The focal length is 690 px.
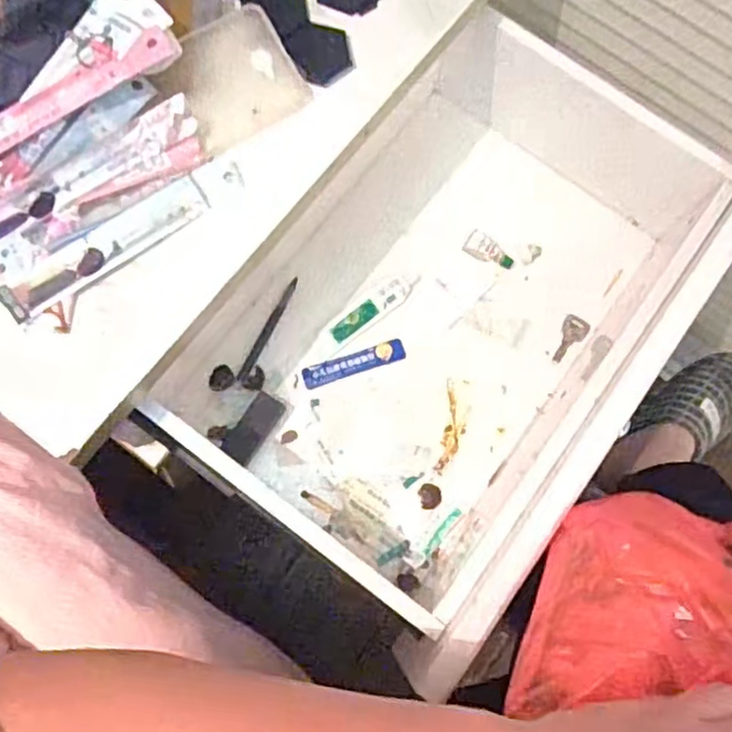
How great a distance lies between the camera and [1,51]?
444 mm

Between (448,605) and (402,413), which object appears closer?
(448,605)

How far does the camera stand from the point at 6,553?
1.657ft

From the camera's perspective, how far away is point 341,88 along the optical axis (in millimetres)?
512

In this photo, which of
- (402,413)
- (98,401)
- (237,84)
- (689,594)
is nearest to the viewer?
(689,594)

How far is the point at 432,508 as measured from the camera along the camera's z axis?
0.615m

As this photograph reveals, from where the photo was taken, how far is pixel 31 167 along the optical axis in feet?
1.482

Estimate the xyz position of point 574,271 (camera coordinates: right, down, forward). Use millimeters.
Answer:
(204, -93, 677)

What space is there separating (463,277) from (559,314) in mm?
100

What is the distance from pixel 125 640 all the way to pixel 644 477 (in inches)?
21.56

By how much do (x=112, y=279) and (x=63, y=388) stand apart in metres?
0.078

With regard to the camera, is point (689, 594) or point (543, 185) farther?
point (543, 185)

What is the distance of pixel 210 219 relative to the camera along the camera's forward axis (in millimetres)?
478

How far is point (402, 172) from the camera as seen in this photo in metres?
0.694

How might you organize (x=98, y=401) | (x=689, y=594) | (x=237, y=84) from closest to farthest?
(x=689, y=594), (x=98, y=401), (x=237, y=84)

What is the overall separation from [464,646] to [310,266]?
36.9cm

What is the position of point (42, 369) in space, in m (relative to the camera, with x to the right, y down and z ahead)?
(-0.210, 0.002, 0.446)

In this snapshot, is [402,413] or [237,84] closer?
[237,84]

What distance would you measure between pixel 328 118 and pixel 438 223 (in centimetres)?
19.6

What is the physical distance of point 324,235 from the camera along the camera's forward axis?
668 mm

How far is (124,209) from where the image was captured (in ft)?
1.523

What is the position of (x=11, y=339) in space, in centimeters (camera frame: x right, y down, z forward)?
(-23.2, -1.7, 45.1)

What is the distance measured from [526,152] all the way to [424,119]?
110mm
